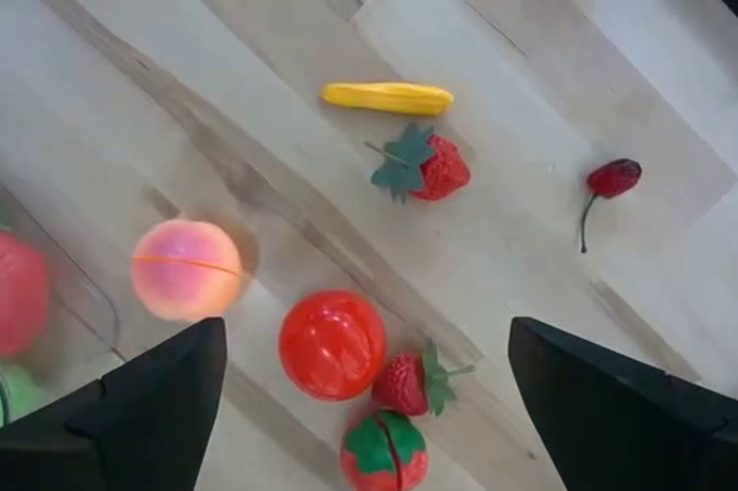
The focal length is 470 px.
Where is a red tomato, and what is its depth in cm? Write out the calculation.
Pixel: (332, 343)
Edge pixels: (332, 290), (332, 401)
Size in the image = 401 - 290 = 111 px
Physical size ≈ 5.4 cm
Depth = focal length · physical size / size in the image = 470 · 5.4 / 111 = 22.9 cm
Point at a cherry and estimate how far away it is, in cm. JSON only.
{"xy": [613, 179], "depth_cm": 23.5}
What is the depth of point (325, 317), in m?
0.228
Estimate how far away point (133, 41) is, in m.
0.245
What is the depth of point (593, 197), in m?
0.251
